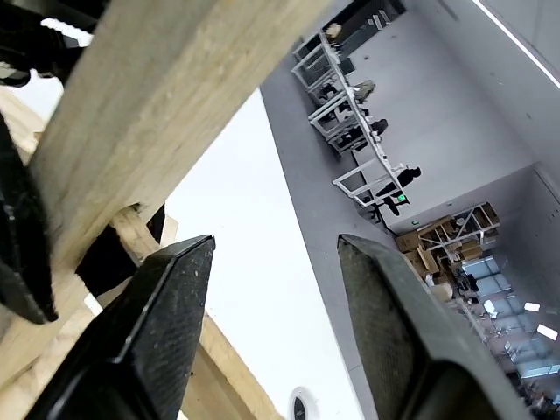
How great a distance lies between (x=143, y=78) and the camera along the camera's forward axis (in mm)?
61

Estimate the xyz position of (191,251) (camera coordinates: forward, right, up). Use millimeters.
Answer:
(78, -25, -7)

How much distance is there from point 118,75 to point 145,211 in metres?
0.05

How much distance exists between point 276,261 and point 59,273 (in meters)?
0.28

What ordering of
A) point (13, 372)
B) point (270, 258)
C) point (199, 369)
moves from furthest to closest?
point (270, 258)
point (13, 372)
point (199, 369)

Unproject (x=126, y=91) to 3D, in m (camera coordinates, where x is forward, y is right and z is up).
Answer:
(0.063, -0.036, 0.032)

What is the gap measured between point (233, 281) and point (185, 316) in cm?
21.3

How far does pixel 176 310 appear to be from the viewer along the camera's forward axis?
68 millimetres

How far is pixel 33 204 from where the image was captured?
7.1cm

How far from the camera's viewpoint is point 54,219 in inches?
2.84

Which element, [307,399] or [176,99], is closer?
[176,99]

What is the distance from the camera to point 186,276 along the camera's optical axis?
74 mm

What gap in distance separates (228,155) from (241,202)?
3.08 inches

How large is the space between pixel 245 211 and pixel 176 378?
0.29m

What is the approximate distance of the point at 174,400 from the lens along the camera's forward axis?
2.72 inches

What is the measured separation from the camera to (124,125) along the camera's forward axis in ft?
0.21

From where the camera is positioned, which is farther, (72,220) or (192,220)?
(192,220)

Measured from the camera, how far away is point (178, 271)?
2.75 inches

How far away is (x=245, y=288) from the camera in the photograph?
0.961 feet

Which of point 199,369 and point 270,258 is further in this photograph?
point 270,258

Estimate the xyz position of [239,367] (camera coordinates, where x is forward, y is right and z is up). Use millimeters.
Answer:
(82, -12, -44)

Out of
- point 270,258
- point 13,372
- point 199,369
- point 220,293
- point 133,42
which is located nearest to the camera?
point 133,42

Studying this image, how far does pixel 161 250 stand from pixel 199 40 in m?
0.05
